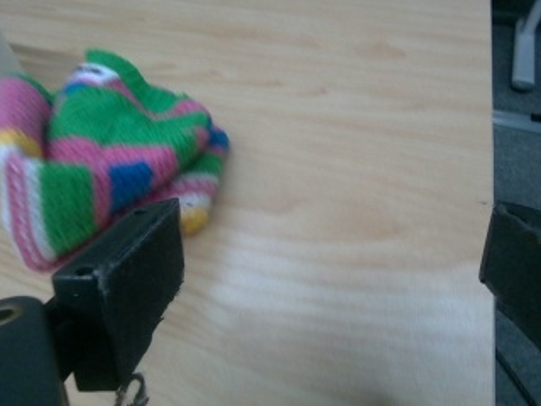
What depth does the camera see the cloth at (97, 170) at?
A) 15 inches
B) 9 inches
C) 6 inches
C
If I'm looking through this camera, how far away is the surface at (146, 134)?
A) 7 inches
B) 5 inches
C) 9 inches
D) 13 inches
A
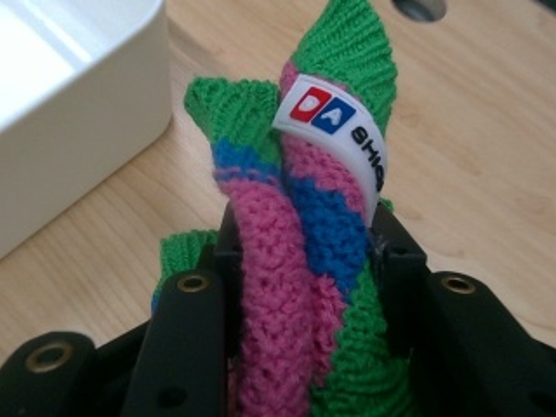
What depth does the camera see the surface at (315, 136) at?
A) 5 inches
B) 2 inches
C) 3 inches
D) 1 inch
C
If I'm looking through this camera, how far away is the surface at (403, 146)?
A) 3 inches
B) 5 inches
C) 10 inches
C
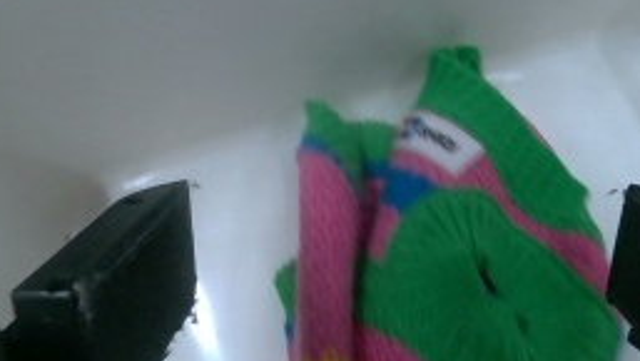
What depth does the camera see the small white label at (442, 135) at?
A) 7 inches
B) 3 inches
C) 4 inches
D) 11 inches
A
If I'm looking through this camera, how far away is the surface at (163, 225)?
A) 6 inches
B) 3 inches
B
